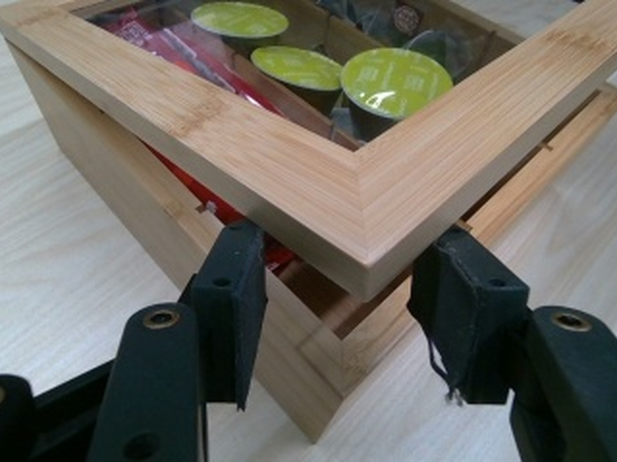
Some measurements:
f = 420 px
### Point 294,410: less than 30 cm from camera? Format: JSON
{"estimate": true}

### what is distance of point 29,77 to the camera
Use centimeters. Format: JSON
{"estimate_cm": 21.3}

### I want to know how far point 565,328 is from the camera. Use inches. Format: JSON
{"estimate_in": 2.5}

